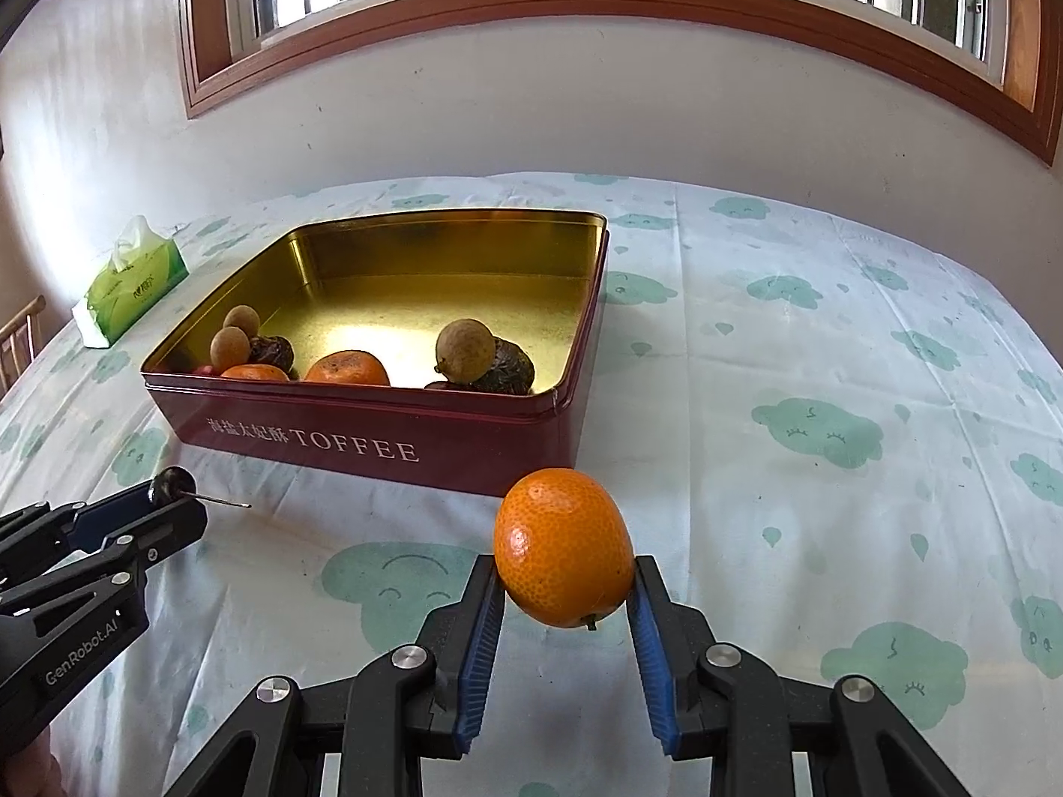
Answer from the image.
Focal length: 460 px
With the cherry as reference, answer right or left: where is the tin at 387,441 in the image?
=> right
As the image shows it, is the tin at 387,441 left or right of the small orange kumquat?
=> left
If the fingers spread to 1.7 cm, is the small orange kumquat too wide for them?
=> yes
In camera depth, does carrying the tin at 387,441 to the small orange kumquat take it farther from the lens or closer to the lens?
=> closer
